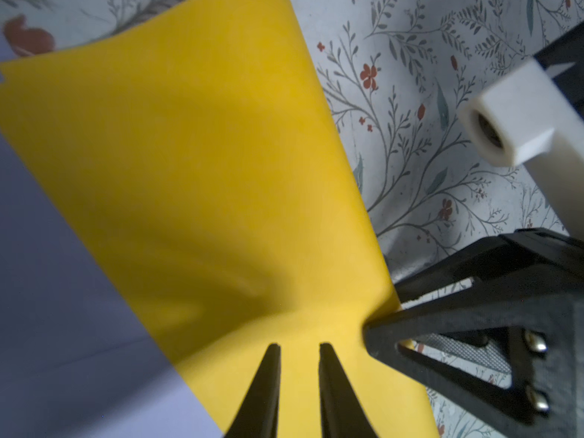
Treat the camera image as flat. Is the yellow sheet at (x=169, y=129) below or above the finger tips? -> above
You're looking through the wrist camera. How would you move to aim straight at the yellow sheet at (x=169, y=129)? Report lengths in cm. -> left 4.5 / up 7.3
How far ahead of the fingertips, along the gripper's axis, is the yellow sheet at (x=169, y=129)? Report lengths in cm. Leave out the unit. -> 2.9
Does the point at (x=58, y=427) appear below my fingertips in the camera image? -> yes
